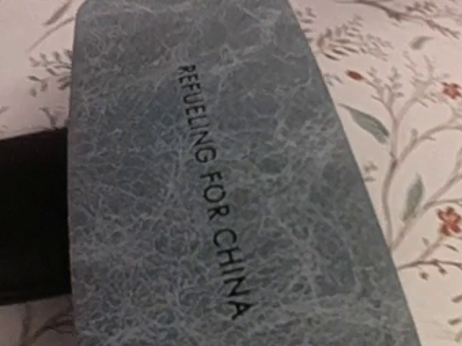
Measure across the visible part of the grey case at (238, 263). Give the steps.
Physical span ≈ 6.7 cm
Edge pixels: (73, 300), (381, 232)
Apparent span = √((381 − 73)² + (300 − 232)²) = 315 px
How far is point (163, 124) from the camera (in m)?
0.11
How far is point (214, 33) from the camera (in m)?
0.12
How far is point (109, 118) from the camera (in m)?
0.11
